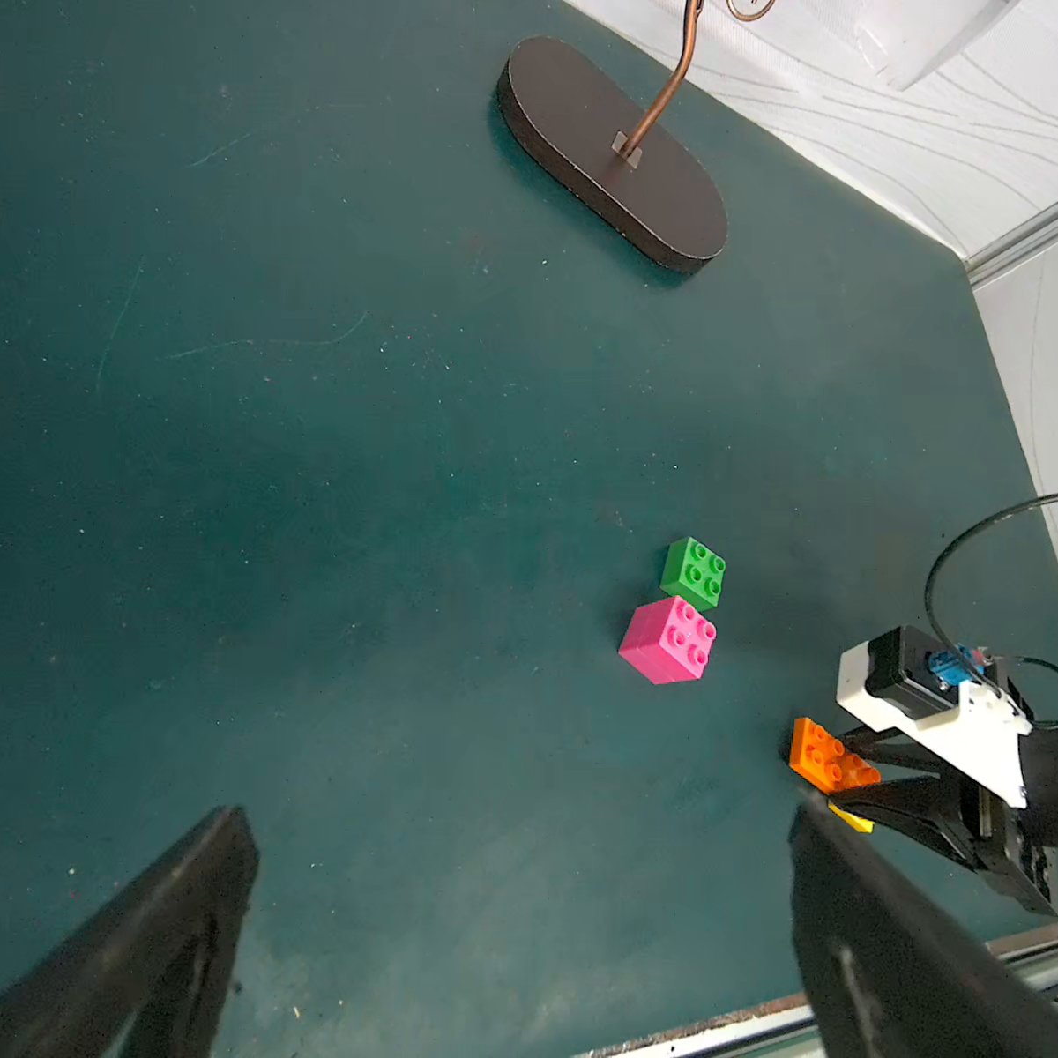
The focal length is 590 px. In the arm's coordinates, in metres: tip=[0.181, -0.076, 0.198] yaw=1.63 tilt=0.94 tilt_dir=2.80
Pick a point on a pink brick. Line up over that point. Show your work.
Pink brick: at (667, 641)
Going straight down, the gripper lands at: (318, 790)
Gap right in the image: about 0.164 m
Gap up in the image: about 0.065 m
Image right, in the arm's axes = (cos(yaw), sin(yaw)) = (cos(1.63), sin(1.63)) = (-0.059, 0.998)
Image up, in the arm's axes = (-sin(yaw), cos(yaw)) = (-0.998, -0.059)
Move = gap right * image right + gap up * image up = 0.164 * (-0.059, 0.998) + 0.065 * (-0.998, -0.059) = (-0.075, 0.160) m
New position = tip + move = (0.181, -0.076) + (-0.075, 0.160) = (0.106, 0.084) m
Length of the move = sqrt((-0.075)^2 + 0.160^2) = 0.177 m
Already lined up (within 0.02 m)? 0.177 >= 0.02, so no
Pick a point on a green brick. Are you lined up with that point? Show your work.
Green brick: at (690, 567)
Going straight down, the gripper lands at: (318, 790)
Gap right in the image: about 0.201 m
Gap up in the image: about 0.113 m
Image right, in the arm's axes = (cos(yaw), sin(yaw)) = (cos(1.63), sin(1.63)) = (-0.059, 0.998)
Image up, in the arm's axes = (-sin(yaw), cos(yaw)) = (-0.998, -0.059)
Move = gap right * image right + gap up * image up = 0.201 * (-0.059, 0.998) + 0.113 * (-0.998, -0.059) = (-0.125, 0.194) m
New position = tip + move = (0.181, -0.076) + (-0.125, 0.194) = (0.056, 0.118) m
Length of the move = sqrt((-0.125)^2 + 0.194^2) = 0.231 m
Lined up (within 0.02 m)? 0.231 >= 0.02, so no
